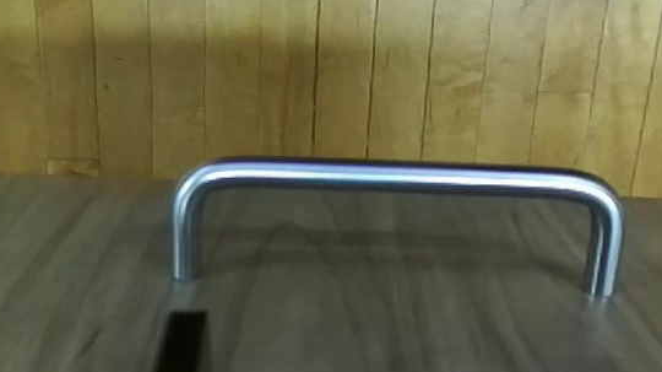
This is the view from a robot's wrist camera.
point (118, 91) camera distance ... 97 centimetres
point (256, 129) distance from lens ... 98 centimetres
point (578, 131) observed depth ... 100 centimetres
